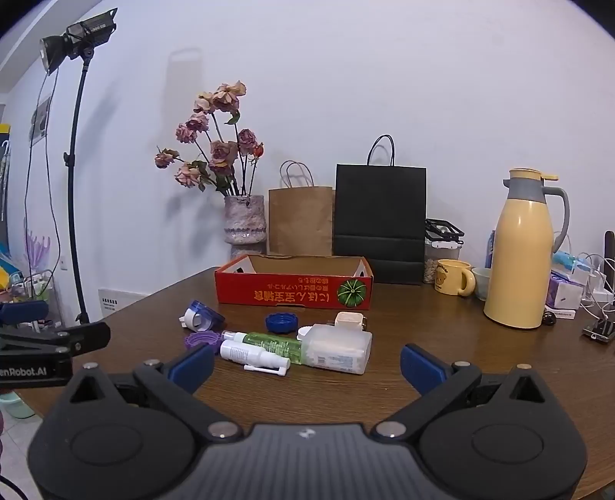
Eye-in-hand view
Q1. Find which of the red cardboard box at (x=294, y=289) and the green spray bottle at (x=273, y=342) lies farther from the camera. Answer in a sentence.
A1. In this photo, of the red cardboard box at (x=294, y=289) and the green spray bottle at (x=273, y=342), the more distant one is the red cardboard box.

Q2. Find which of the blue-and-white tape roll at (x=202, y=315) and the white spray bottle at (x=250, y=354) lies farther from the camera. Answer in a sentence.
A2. In this photo, of the blue-and-white tape roll at (x=202, y=315) and the white spray bottle at (x=250, y=354), the more distant one is the blue-and-white tape roll.

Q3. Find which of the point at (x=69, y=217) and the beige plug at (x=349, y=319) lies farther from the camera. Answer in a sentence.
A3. In this photo, of the point at (x=69, y=217) and the beige plug at (x=349, y=319), the more distant one is the point at (x=69, y=217).

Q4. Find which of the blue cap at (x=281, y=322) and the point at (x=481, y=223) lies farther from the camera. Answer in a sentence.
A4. In this photo, of the blue cap at (x=281, y=322) and the point at (x=481, y=223), the more distant one is the point at (x=481, y=223).

